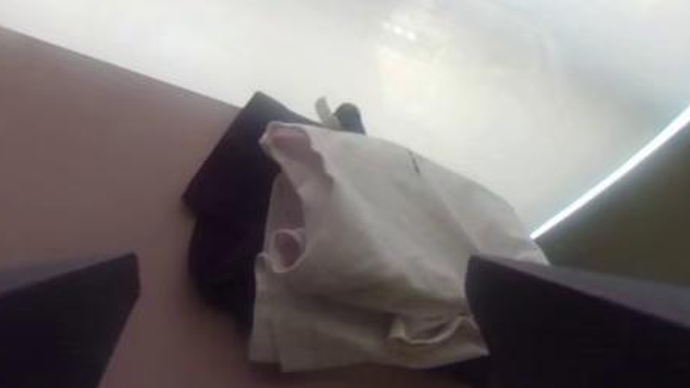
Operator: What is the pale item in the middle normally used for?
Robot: Wearing as clothing
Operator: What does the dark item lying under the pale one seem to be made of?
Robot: Fabric
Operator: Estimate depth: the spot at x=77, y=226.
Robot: 0.444 m from the camera.
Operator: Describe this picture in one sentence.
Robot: A pale, folded piece of clothing lies on top of a dark one on a flat surface, with two dark gripper jaws at the bottom left and right of the view.
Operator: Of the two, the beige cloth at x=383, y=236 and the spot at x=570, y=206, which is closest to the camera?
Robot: the beige cloth at x=383, y=236
